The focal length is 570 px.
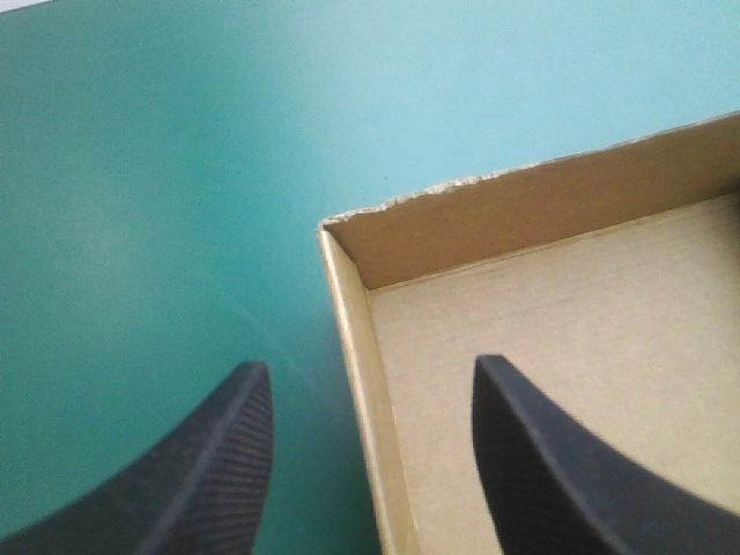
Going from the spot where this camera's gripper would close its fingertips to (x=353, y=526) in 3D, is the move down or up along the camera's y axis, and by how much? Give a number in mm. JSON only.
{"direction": "down", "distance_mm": 98}

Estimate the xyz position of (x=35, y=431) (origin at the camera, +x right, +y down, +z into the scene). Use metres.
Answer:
(-0.167, 0.093, 0.292)

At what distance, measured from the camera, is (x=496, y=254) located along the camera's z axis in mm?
288

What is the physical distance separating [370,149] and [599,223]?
0.13 metres

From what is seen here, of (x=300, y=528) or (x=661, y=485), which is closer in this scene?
(x=661, y=485)

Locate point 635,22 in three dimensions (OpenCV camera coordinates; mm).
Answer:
(154, -130, 330)

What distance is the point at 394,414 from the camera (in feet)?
0.89

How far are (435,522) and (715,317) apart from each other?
16.1cm

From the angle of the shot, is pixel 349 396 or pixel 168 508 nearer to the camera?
pixel 168 508

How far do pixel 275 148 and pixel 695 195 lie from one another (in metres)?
0.22

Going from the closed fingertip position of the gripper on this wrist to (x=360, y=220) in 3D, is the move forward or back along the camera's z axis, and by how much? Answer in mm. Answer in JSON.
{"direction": "forward", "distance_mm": 82}

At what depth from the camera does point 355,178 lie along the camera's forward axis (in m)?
0.32

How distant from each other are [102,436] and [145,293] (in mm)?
74

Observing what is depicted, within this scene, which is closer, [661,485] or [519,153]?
[661,485]

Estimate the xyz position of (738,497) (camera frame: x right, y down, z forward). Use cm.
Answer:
(16.0, 10.7, 24.8)

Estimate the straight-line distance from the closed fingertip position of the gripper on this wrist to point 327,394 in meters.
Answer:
0.17

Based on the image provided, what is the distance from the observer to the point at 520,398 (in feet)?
0.32

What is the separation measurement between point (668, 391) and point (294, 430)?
176 mm

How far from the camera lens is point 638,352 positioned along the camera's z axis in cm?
27.0

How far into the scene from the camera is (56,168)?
337 mm

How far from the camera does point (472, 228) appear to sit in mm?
240

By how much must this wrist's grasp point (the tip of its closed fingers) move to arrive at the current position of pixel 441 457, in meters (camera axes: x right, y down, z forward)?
(0.033, 0.065, 0.145)

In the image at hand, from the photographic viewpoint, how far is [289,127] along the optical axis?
332 mm

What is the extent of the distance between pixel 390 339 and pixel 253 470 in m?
0.18

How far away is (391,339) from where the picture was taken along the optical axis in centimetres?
28.3
